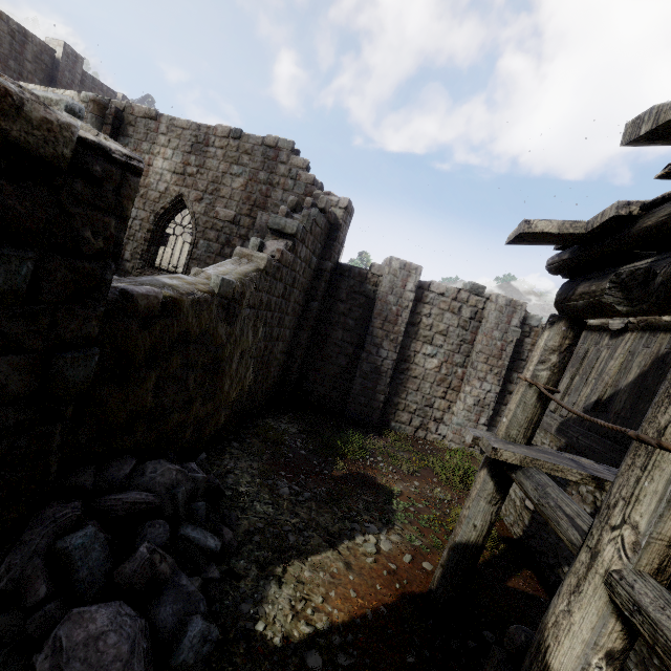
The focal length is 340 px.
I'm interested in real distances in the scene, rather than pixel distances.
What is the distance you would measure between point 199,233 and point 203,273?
23.4ft

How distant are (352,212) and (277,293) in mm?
5317

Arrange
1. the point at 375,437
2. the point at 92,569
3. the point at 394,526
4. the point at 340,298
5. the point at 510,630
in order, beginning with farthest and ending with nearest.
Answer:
the point at 340,298 > the point at 375,437 > the point at 394,526 > the point at 92,569 > the point at 510,630

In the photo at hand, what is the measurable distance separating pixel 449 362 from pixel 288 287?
23.7 ft

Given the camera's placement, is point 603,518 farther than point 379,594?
No

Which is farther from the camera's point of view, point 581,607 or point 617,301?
point 617,301

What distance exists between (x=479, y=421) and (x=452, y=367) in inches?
92.6

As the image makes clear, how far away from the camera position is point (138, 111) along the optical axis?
12.8 m

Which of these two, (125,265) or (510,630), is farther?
(125,265)

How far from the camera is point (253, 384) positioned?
30.2 ft

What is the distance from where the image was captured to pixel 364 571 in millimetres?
5133

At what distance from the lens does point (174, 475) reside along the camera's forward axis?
4.77 m

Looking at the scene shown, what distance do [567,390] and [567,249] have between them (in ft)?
14.9

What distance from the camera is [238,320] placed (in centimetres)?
719

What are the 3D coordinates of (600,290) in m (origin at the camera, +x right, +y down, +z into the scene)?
(2.70, -0.45, 3.42)

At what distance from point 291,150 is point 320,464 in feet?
34.3

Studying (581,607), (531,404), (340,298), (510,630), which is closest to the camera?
(581,607)

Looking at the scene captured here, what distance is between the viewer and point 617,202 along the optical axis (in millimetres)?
2928

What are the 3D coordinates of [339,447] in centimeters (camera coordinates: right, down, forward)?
(10, 317, 954)

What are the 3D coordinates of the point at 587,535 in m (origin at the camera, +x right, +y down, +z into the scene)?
(1.84, 1.46, 2.45)

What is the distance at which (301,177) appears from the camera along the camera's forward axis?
1184cm

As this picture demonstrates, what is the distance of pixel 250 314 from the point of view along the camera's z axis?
7664 millimetres

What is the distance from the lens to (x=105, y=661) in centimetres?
274
